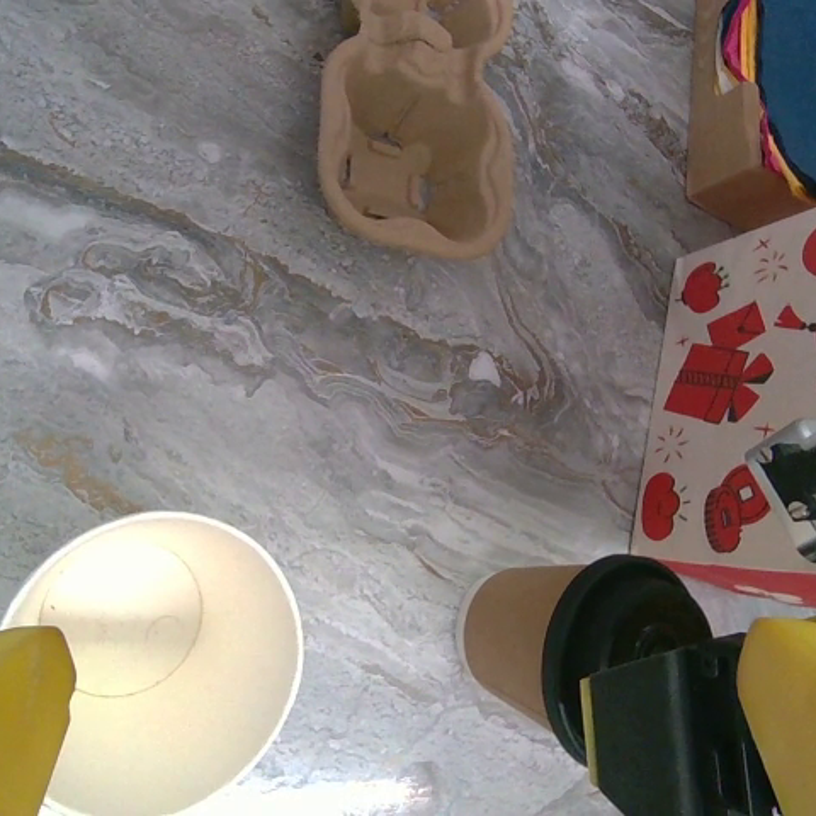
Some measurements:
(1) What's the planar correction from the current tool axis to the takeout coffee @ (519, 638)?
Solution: Right 5.3 centimeters / down 14.7 centimeters.
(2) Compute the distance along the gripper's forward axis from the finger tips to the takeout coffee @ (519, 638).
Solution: Approximately 15.5 centimeters.
